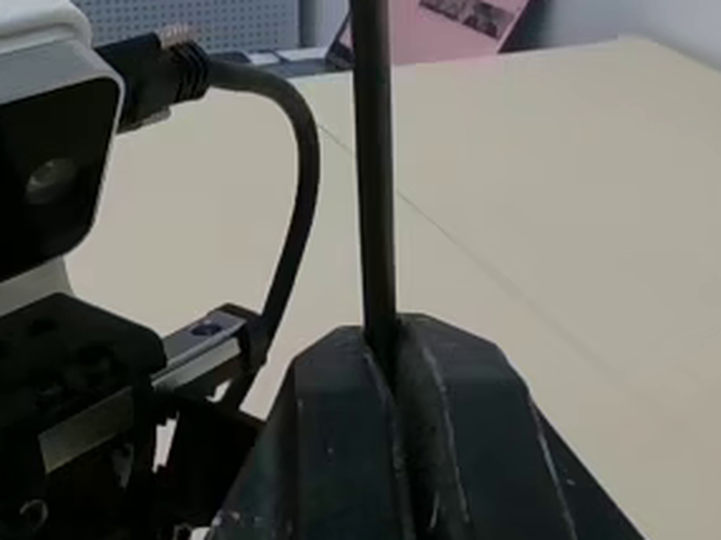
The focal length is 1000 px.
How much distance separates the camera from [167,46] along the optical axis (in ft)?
0.622

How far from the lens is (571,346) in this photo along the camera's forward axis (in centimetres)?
50.4

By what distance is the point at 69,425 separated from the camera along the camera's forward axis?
16.1 centimetres

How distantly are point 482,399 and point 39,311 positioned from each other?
0.419 feet

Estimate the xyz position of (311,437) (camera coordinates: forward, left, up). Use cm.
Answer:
(7.3, 0.4, -1.2)

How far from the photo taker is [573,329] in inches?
20.40

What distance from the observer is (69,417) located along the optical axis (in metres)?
0.160

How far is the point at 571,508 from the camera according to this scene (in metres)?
0.069

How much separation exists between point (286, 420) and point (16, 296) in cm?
12.0

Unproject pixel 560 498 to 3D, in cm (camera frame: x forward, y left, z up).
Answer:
(6.9, -1.3, -1.6)

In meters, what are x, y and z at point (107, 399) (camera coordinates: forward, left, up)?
(0.167, 0.044, -0.022)

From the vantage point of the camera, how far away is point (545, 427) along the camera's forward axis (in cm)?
7.6

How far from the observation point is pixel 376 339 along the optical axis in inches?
3.47

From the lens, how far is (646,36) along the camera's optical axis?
3.505 feet

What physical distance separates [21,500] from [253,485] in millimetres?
98
